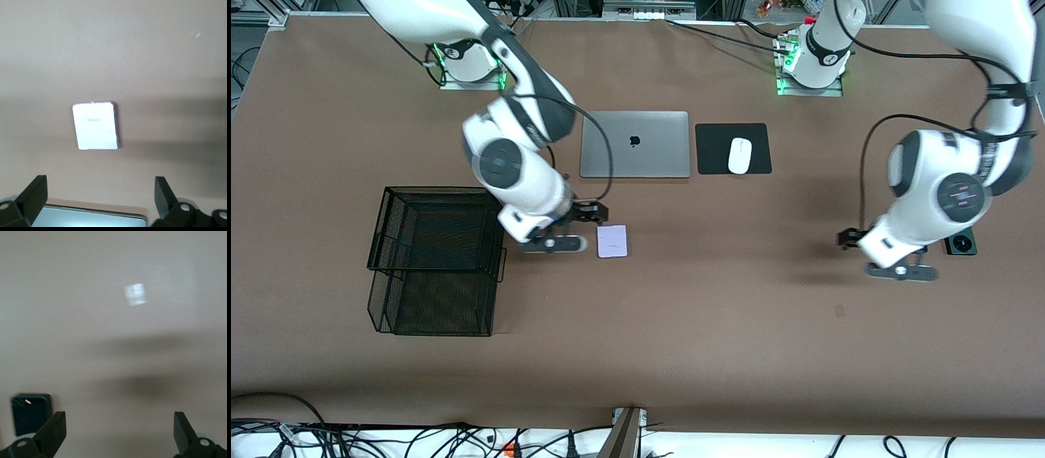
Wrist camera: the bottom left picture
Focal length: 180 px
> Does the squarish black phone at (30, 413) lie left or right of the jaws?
left
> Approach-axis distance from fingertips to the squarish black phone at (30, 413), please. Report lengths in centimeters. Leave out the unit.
16.4
